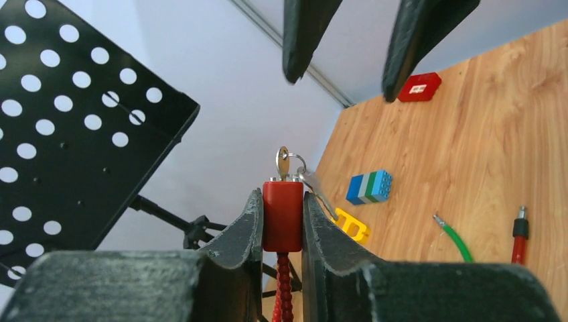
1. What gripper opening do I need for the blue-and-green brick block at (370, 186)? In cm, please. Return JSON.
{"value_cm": 7.0}
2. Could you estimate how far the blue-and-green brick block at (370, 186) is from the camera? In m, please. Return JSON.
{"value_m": 0.650}
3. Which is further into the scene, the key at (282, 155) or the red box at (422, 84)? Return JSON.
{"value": "red box"}
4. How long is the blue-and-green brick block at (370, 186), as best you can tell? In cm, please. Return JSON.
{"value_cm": 10.0}
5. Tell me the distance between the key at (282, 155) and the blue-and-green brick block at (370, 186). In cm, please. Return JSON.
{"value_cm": 54.0}
